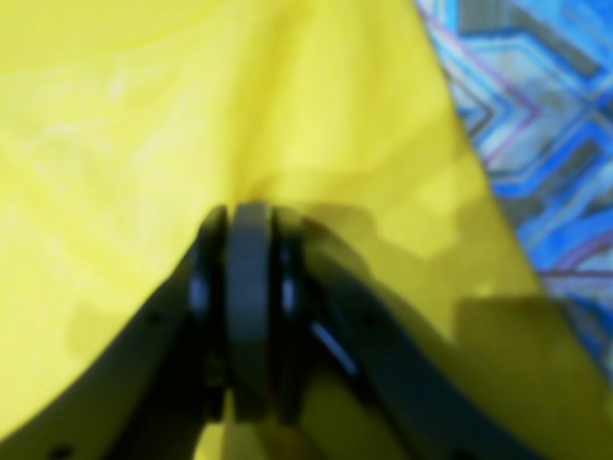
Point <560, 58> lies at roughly 12 centimeters from the camera.
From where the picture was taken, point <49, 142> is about 13 centimeters away.
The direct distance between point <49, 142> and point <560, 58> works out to 13 centimeters.
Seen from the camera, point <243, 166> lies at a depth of 13 centimeters.
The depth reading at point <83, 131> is 13 centimeters.
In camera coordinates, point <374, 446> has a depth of 7 centimeters.
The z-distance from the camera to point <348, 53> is 13 centimeters.
